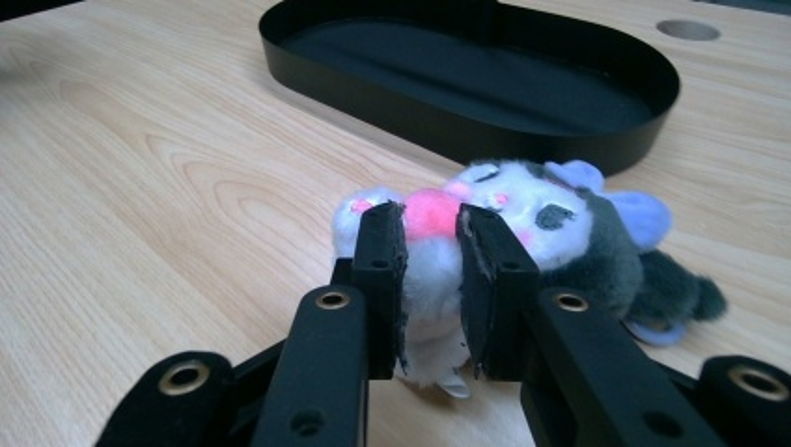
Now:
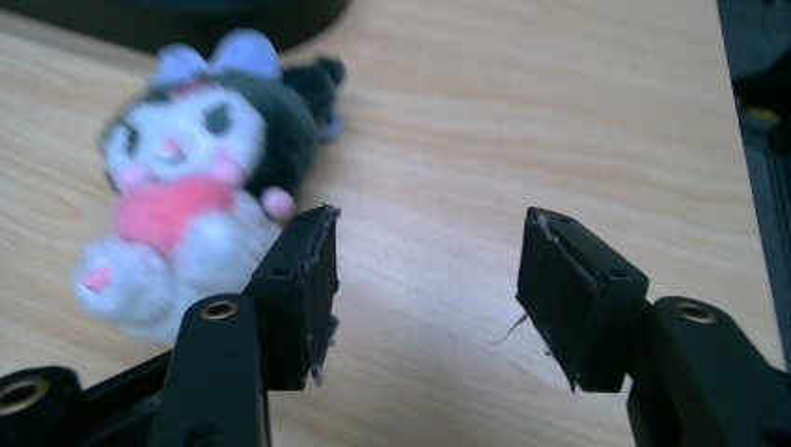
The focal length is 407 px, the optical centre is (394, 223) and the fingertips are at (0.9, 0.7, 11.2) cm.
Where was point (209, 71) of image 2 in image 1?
[593, 191]
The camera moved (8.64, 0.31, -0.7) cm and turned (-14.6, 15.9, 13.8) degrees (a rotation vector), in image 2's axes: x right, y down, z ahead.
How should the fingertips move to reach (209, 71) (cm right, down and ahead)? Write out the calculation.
In image 1: (593, 191)
Lens distortion: small
Corrected for the turn = (593, 191) rotated by (14.6, -15.9, -13.8) degrees = (451, 57)
Parallax in x = 451 - 209 = 242 px
Pixels from centre = 451 - 394 = 57 px
Depth = (focal length * move right - pixels from centre * move ahead) / parallax = (407 * 8.64 - 57 * (-0.7)) / 242 = (3516.48 - (-39.9)) / 242 = 3556.38 / 242 = 14.7 cm
Right of the camera = (x - centre x) * depth / focal length = (209 - 394) * 14.7 / 407 = -6.7 cm
Down from the camera = (y - centre y) * depth / focal length = (71 - 223) * 14.7 / 407 = -5.5 cm
Offset = (right, down, depth) - fingertips = (-6.7, -5.5, 14.7) - (0.9, 0.7, 11.2) = (-7.6, -6.2, 3.5) cm
If I closed now, would that point be between the fingertips? no
